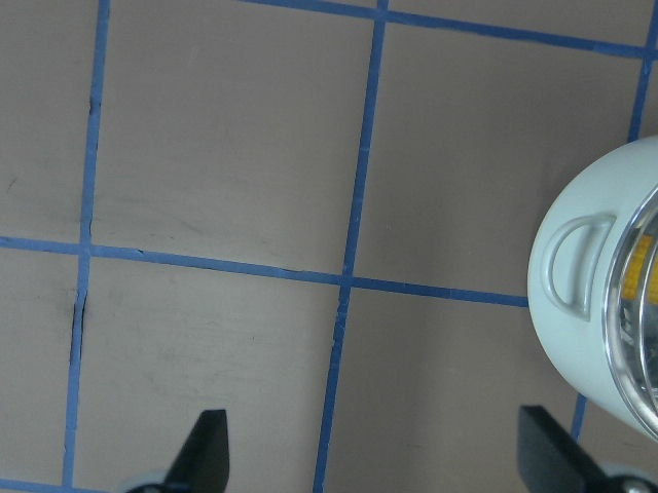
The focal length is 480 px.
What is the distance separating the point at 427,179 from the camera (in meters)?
0.430

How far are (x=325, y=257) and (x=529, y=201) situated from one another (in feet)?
0.634

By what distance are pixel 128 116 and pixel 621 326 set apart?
1.378ft

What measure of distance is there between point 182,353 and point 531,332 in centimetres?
32.6

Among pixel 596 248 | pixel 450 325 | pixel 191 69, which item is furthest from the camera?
pixel 450 325

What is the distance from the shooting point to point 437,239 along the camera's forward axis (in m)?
0.435

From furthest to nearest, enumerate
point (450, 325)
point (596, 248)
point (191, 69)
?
point (450, 325), point (191, 69), point (596, 248)

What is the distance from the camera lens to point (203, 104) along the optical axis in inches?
16.53

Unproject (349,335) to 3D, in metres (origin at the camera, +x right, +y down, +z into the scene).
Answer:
(0.015, 0.084, 0.443)

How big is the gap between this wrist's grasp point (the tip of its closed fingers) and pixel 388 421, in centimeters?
31.4

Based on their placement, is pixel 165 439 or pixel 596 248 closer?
pixel 596 248

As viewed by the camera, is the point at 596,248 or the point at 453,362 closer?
the point at 596,248

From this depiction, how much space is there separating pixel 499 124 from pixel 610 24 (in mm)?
131

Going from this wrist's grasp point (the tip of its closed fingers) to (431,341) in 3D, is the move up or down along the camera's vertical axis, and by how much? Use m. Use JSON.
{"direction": "down", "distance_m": 0.031}

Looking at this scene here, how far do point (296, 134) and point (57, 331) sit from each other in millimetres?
286

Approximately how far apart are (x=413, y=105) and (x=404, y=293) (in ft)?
0.558

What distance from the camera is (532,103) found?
42.4cm

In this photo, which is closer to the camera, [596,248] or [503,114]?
[596,248]

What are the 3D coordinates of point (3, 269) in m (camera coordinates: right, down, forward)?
(-0.301, 0.022, 0.432)

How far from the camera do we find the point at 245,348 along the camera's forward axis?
17.45 inches

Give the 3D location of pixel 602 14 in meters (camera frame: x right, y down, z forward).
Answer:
(0.238, -0.204, 0.417)

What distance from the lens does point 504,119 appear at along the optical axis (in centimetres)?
42.5

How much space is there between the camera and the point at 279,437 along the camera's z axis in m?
0.452

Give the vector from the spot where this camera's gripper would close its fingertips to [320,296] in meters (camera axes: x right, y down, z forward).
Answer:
(-0.024, -0.012, 0.279)

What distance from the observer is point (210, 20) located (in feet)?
1.354

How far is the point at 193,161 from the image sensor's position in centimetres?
42.5

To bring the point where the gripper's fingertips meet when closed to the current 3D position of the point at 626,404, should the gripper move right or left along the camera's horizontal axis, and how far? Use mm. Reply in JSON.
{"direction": "right", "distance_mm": 185}
